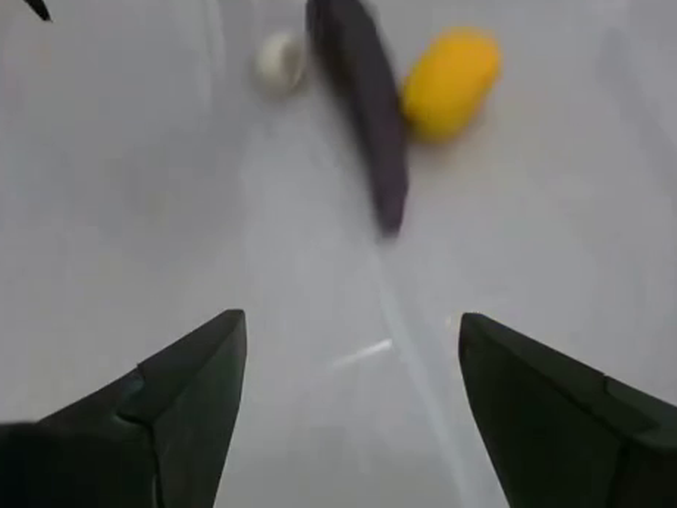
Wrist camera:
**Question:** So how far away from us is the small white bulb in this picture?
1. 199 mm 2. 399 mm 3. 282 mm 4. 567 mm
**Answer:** 3.

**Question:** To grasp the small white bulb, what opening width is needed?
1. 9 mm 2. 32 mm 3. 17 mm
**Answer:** 2.

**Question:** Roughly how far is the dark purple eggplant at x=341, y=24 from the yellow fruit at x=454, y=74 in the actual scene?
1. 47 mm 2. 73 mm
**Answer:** 2.

